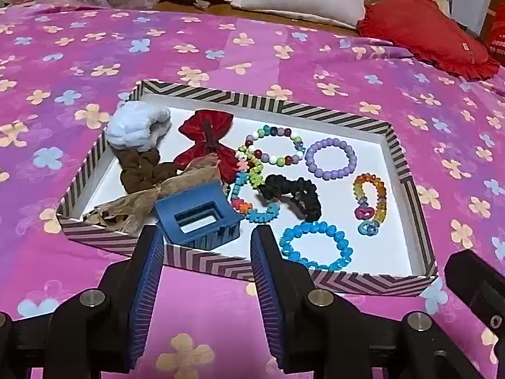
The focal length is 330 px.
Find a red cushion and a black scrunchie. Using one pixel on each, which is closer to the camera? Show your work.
Red cushion: at (425, 34), depth ≈ 69.6 cm
Black scrunchie: at (290, 192), depth ≈ 30.6 cm
Compare the depths: 30.6 < 69.6
Closer: black scrunchie
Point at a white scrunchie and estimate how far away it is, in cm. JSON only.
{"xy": [135, 126], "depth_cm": 32.7}
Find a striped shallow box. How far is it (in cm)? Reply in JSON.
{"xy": [409, 197], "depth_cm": 30.3}
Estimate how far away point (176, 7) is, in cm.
89.3
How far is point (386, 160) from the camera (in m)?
0.373
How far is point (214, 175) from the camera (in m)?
0.303
